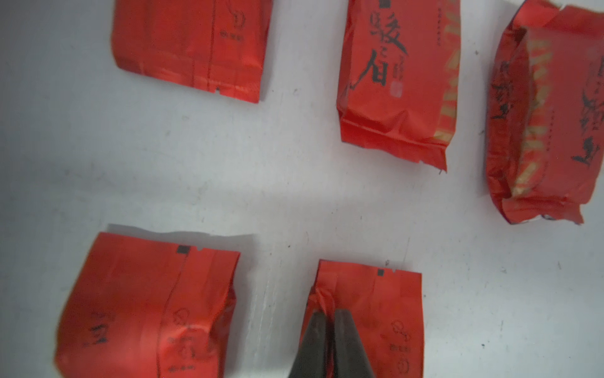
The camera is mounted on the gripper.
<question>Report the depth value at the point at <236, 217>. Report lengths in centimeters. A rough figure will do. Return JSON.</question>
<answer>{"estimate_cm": 9}</answer>
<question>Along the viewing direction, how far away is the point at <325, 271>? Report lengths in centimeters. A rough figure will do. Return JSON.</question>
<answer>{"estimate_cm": 9}</answer>
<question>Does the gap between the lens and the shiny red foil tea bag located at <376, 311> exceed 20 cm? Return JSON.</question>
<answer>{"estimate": false}</answer>
